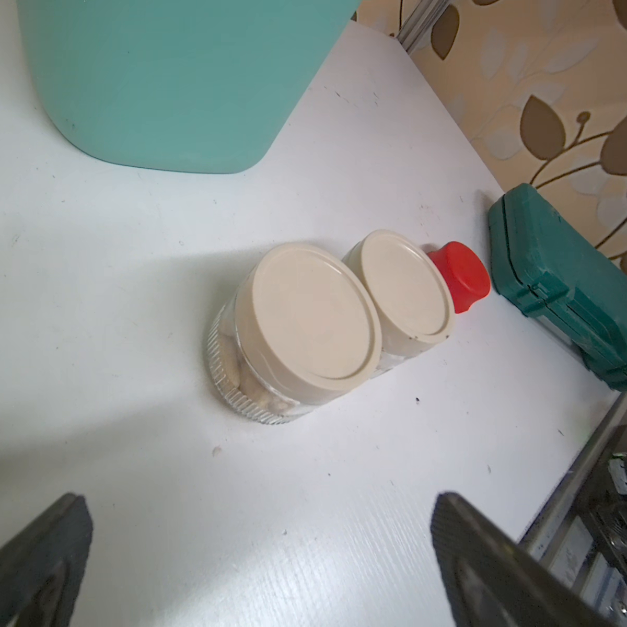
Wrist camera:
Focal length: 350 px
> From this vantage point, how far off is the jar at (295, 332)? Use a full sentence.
Seen from the camera, the jar at (295, 332) lies at a depth of 16.8 cm.
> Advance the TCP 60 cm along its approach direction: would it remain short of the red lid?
no
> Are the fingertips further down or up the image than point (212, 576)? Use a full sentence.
In the image, the fingertips appear further up.
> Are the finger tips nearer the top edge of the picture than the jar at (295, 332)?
No.
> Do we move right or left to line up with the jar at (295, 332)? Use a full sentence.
To center on the jar at (295, 332), the arm must translate right.
